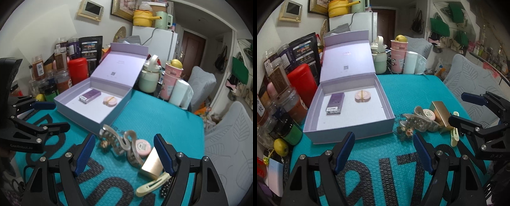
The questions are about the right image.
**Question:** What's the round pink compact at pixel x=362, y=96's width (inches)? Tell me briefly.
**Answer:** Approximately 2.1 inches.

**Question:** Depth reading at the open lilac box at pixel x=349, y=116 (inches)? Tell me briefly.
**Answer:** About 10.8 inches.

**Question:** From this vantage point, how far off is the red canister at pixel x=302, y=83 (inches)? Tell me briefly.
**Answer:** Estimated at 9.2 inches.

